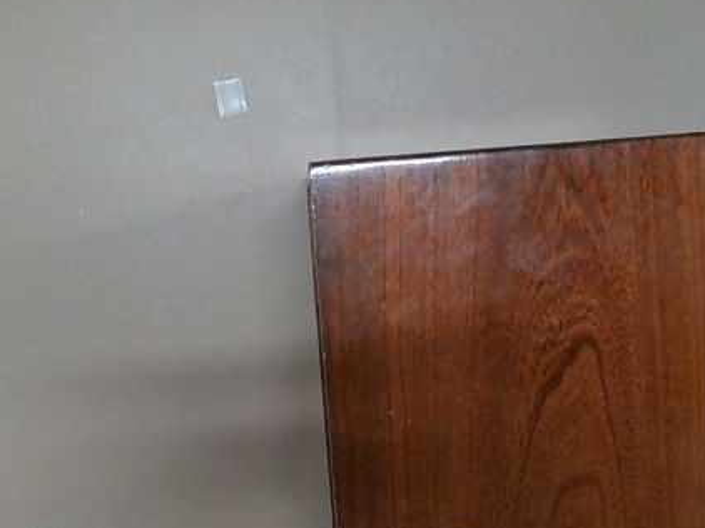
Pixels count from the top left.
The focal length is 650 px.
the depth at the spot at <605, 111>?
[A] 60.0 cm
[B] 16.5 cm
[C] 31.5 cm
A
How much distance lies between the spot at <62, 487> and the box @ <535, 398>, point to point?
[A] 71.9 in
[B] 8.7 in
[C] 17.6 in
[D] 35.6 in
C
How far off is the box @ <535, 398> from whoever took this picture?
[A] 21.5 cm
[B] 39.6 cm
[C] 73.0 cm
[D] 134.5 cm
B
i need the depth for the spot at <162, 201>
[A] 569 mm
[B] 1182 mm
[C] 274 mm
A
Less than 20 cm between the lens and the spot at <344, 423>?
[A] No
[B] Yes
A
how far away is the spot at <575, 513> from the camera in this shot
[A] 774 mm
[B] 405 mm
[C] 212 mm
B
